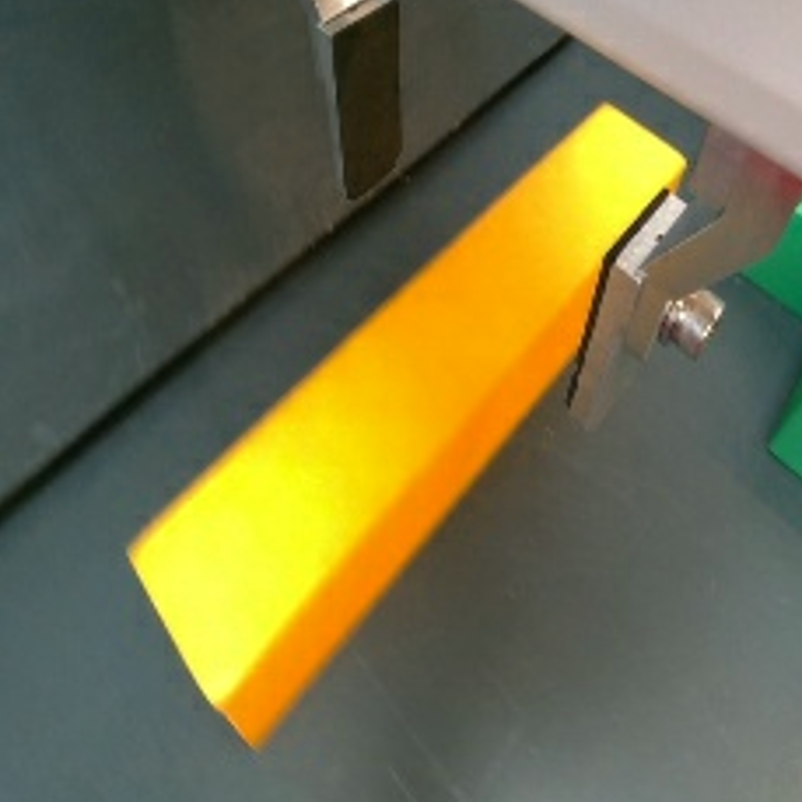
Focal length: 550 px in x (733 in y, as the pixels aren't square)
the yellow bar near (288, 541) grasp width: 0.05 meters.
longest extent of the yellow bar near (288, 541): 0.20 meters.
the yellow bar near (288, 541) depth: 0.13 meters.
